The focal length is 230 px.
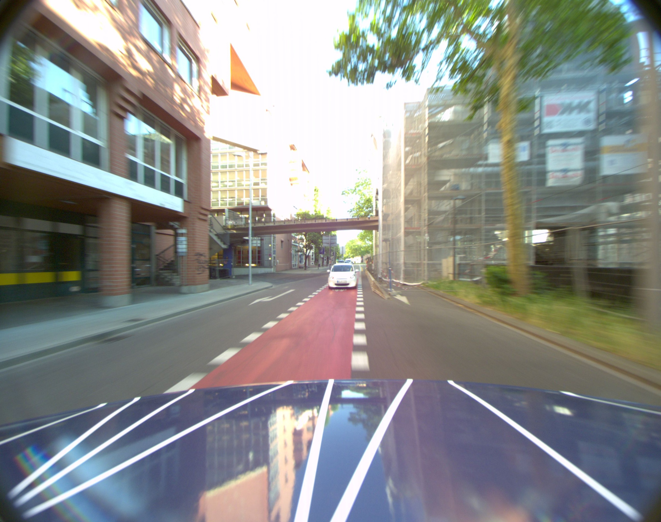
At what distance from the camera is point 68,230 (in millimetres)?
9600

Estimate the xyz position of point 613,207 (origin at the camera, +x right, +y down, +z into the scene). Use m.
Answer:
(14.76, -2.95, 12.17)

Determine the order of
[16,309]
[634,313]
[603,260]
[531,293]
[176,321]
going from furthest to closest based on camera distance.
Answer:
[603,260]
[16,309]
[176,321]
[531,293]
[634,313]

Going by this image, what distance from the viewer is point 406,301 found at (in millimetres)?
9412

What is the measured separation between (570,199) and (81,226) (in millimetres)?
26484

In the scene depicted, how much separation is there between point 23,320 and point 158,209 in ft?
16.0

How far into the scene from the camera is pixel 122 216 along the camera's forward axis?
7.86 metres

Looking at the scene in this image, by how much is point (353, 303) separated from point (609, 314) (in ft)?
21.7

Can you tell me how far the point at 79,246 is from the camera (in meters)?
9.93

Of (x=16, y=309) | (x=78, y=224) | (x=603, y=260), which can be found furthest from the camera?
(x=603, y=260)

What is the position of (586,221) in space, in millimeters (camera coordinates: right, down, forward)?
(13956, -2279, 12704)

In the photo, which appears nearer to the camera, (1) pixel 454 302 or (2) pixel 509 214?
(2) pixel 509 214

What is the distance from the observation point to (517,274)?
249 inches

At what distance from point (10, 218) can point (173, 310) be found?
6.39 m

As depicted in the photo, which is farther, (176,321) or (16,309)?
(16,309)

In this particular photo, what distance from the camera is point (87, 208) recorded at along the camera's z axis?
337 inches

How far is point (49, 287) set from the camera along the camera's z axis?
29.6 ft

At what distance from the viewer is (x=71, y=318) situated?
676cm

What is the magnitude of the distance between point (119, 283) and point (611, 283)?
1317cm

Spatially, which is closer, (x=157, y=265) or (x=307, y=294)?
(x=307, y=294)

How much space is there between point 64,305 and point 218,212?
27003mm

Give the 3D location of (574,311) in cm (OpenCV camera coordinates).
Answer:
(530, 104, 508)

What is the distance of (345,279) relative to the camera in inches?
545
